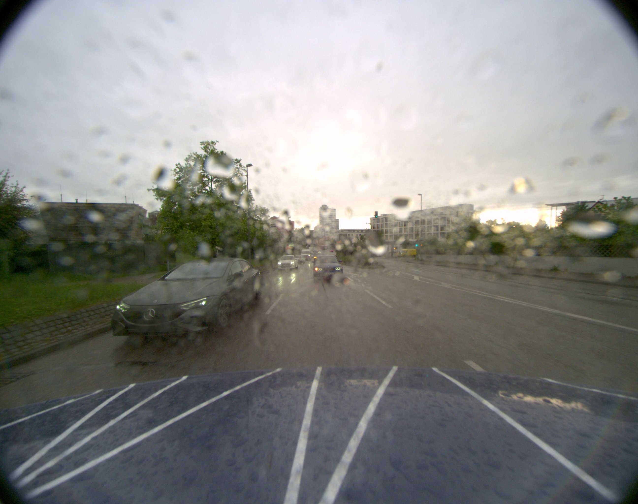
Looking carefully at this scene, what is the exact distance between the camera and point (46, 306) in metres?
5.18

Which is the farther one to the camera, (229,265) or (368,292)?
(368,292)

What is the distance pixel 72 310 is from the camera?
5.16 metres

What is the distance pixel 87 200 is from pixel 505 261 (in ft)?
135

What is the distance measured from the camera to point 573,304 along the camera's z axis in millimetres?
6820

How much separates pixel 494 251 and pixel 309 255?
33.7 metres

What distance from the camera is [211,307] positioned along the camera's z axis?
4371 millimetres

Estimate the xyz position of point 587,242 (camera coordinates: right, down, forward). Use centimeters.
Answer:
(1579, -69, 1322)

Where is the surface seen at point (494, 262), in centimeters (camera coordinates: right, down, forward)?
(1499, 69, 1927)

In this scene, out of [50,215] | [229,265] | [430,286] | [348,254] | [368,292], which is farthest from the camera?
[348,254]

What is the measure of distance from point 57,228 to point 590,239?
4177 cm

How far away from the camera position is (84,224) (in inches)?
838

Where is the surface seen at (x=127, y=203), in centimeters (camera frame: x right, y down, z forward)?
(-1887, -494, 2194)

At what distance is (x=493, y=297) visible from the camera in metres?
7.88

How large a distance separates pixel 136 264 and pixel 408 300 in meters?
32.4

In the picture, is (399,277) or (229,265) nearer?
(229,265)

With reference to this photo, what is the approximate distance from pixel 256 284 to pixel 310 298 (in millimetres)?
2025

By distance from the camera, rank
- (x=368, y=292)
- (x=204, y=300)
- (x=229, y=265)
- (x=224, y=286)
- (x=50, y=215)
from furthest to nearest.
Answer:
(x=50, y=215) > (x=368, y=292) > (x=229, y=265) > (x=224, y=286) > (x=204, y=300)

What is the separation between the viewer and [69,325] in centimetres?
474

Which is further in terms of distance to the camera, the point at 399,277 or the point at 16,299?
the point at 399,277

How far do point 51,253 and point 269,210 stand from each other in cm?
1861

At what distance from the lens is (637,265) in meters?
10.4

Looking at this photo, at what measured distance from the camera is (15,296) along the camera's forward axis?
5.75 metres
